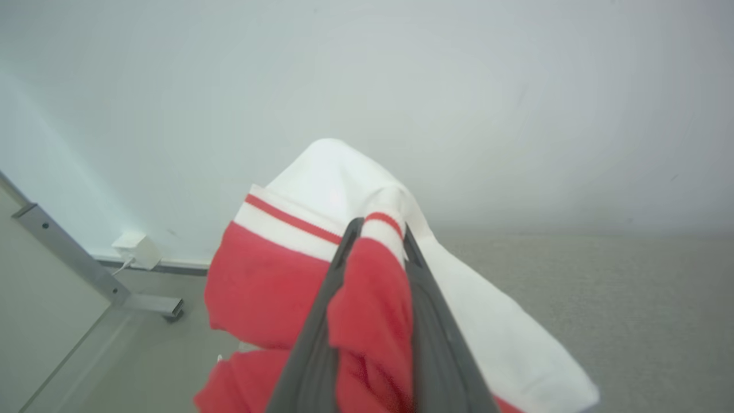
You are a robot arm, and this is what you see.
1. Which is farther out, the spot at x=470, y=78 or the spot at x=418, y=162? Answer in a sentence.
In this photo, of the spot at x=470, y=78 and the spot at x=418, y=162, the more distant one is the spot at x=418, y=162.
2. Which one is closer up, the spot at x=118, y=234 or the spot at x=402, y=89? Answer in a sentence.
The spot at x=118, y=234 and the spot at x=402, y=89 differ in depth, and the closer of them is the spot at x=402, y=89.
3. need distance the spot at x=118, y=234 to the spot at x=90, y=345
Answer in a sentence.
The vector from the spot at x=118, y=234 to the spot at x=90, y=345 has a length of 28.2 centimetres.
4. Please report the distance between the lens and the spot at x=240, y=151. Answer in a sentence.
The distance from the camera to the spot at x=240, y=151 is 49.7 centimetres.
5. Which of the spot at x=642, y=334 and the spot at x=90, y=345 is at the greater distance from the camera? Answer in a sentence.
Of the spot at x=642, y=334 and the spot at x=90, y=345, the one with the larger depth is the spot at x=90, y=345.
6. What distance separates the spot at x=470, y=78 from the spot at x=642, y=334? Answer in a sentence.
The Euclidean distance from the spot at x=470, y=78 to the spot at x=642, y=334 measures 32.4 centimetres.
